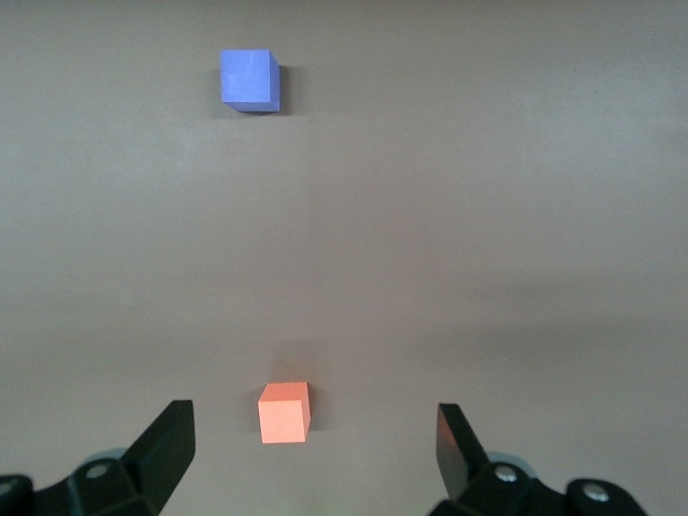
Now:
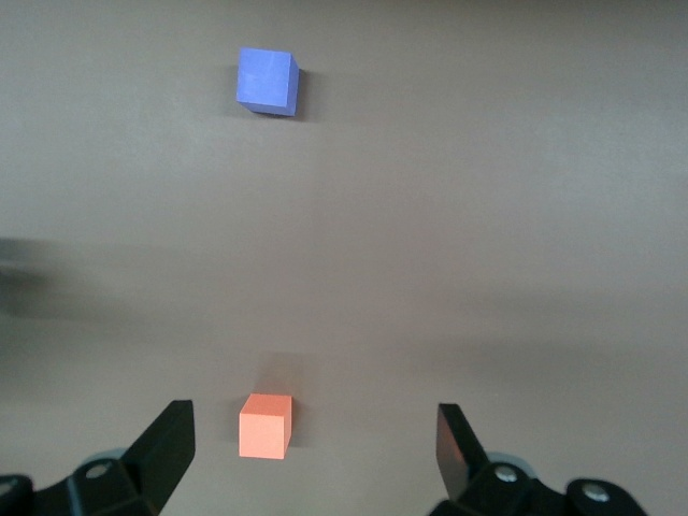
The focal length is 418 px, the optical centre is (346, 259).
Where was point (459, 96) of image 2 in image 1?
[435, 73]
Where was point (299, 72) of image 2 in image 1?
[279, 68]
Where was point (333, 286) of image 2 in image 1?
[335, 271]
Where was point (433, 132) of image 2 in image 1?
[414, 111]
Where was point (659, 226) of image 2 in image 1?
[643, 177]
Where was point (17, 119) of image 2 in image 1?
[17, 144]
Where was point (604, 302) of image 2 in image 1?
[599, 258]
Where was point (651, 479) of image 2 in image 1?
[664, 426]
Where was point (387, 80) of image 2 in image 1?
[364, 66]
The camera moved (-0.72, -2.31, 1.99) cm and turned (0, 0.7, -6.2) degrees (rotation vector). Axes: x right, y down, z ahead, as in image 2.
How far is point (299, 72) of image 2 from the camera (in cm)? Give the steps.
Same point in image 1: (279, 68)
Lens distortion: small
Corrected for the turn = (279, 68) rotated by (0, -0.7, 6.2) degrees = (295, 61)
Shift in y = 61 - 72 = -11 px
Pixels from centre = 61 - 259 = -198 px
Depth = (focal length * move down - pixels from centre * move ahead) / shift = (418 * (-2.31) - (-198) * 1.99) / (-11) = (-965.58 - (-394.02)) / (-11) = -571.56 / (-11) = 52.0 cm
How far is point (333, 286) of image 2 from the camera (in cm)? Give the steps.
Same point in image 1: (335, 271)
Lens distortion: small
Corrected for the turn = (335, 271) rotated by (0, -0.7, 6.2) degrees = (329, 269)
Shift in y = 269 - 286 = -17 px
Pixels from centre = 269 - 259 = 10 px
Depth = (focal length * move down - pixels from centre * move ahead) / shift = (418 * (-2.31) - 10 * 1.99) / (-17) = (-965.58 - 19.9) / (-17) = -985.48 / (-17) = 58.0 cm
